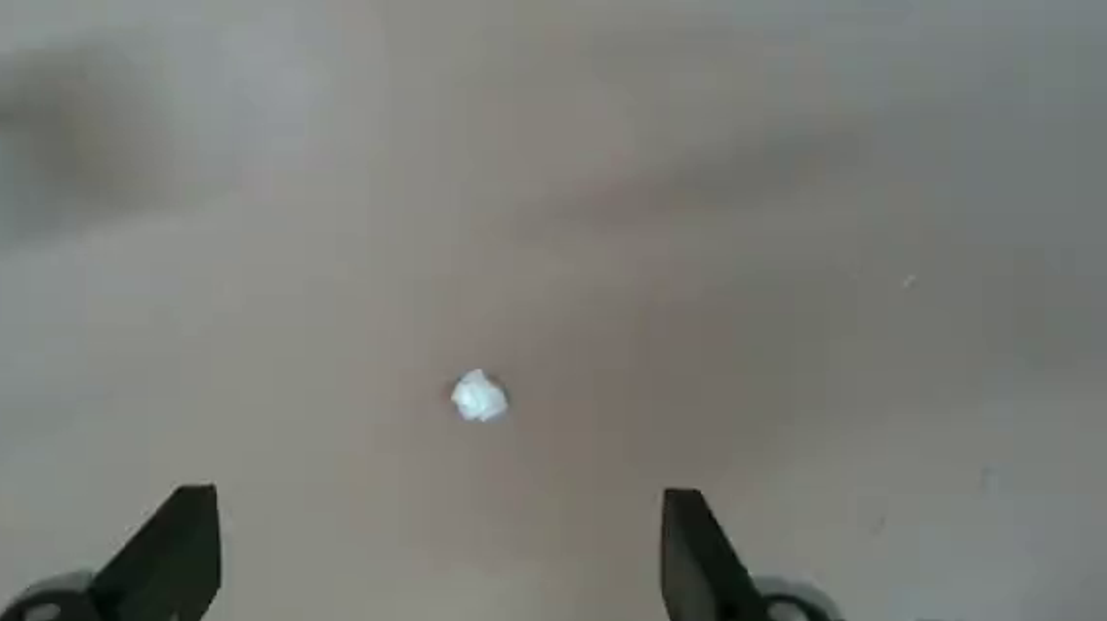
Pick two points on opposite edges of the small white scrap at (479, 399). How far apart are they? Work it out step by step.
True size: about 3.8 cm
Edges: (459, 379), (497, 417)
Apparent size = sqrt((497 - 459)^2 + (417 - 379)^2) = 54 px
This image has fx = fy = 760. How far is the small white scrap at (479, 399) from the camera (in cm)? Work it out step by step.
Distance from the camera = focal length * true size / apparent size = 760 * 3.8 / 54 = 53.5 cm
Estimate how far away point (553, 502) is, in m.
0.55
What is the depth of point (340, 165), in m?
0.49
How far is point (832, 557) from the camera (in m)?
0.57
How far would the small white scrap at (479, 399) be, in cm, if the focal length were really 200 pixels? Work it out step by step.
Distance from the camera = focal length * true size / apparent size = 200 * 3.8 / 54 = 14.1 cm
